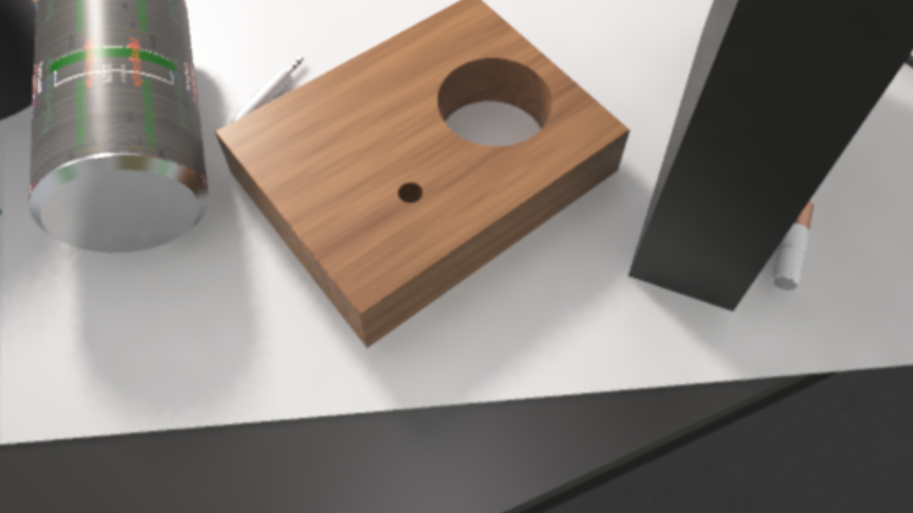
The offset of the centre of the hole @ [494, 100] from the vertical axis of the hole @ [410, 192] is 6.2 centimetres.
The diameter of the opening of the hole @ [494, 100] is 5.2 centimetres.
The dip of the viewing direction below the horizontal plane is 61°.
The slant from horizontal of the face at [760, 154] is 90°.
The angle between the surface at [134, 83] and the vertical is 63°.
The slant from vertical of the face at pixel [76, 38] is 80°.
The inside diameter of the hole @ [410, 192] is 1.0 centimetres.
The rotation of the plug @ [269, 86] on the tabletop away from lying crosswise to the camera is 59°.
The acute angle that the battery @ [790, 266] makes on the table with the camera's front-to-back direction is 22°.
